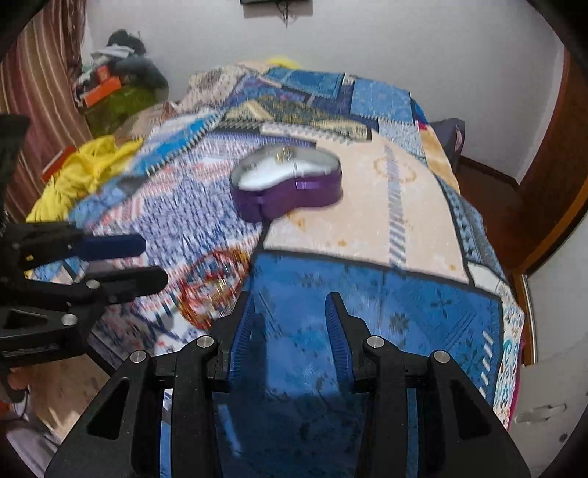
farther of pixel <398, 217> and pixel <440, 403>: pixel <398, 217>
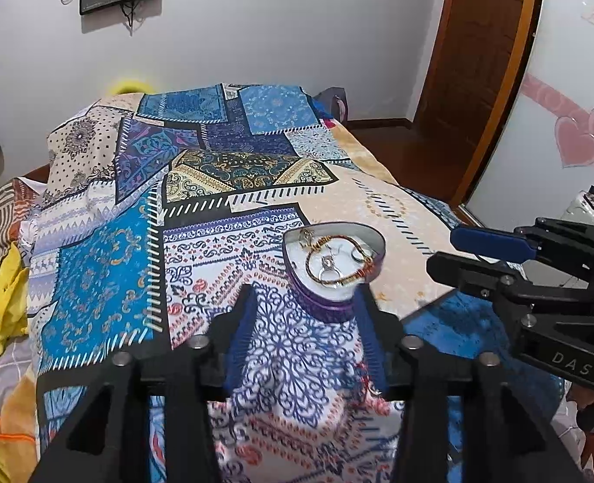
farther of pixel <233, 168> and pixel <220, 40>: pixel <220, 40>
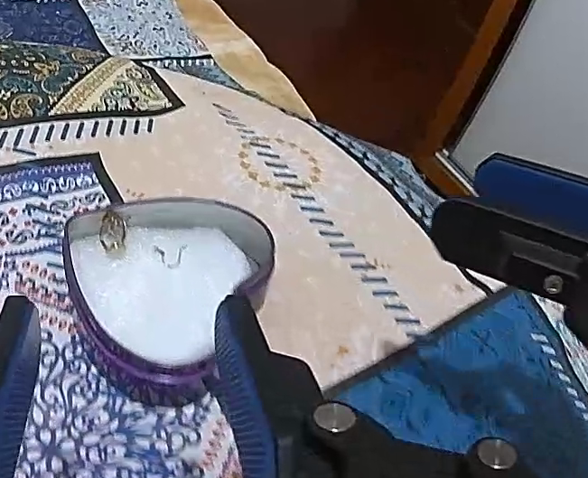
farther of pixel <415, 274> and pixel <183, 117>: pixel <183, 117>
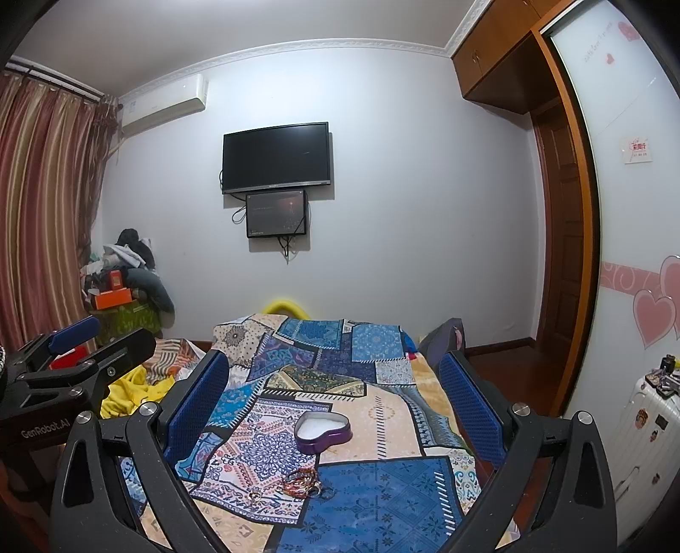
farther of pixel <380, 411> and pixel <484, 369>: pixel <484, 369>
